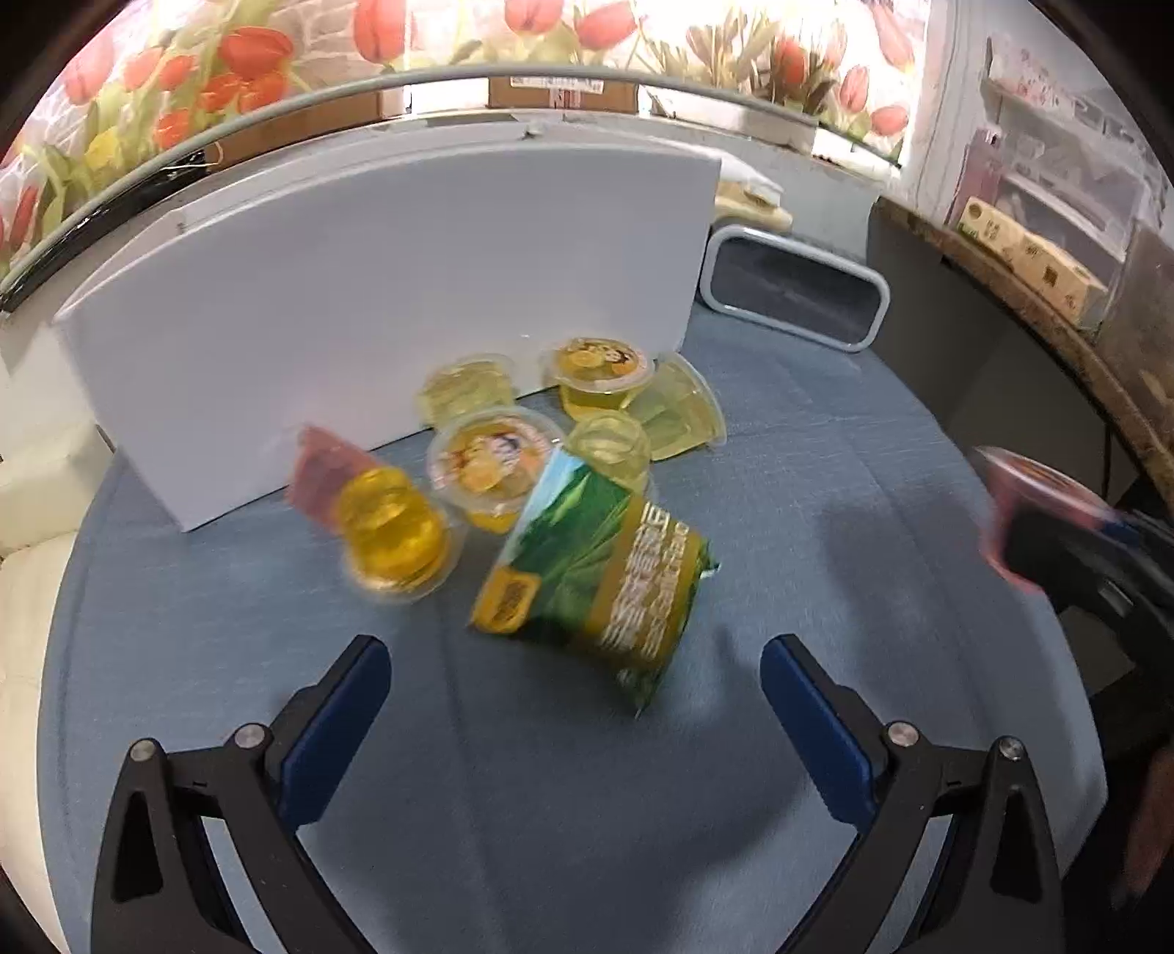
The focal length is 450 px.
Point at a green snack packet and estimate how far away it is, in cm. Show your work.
Pixel: (596, 571)
Edge pixels: (510, 534), (684, 625)
Apparent size = √((684 - 510)² + (625 - 534)²) = 196 px
True size ≈ 5.6 cm
Distance from the camera = focal length · true size / apparent size = 450 · 5.6 / 196 = 12.9 cm
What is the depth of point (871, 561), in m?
0.168
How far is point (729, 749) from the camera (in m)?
0.121
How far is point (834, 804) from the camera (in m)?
0.063
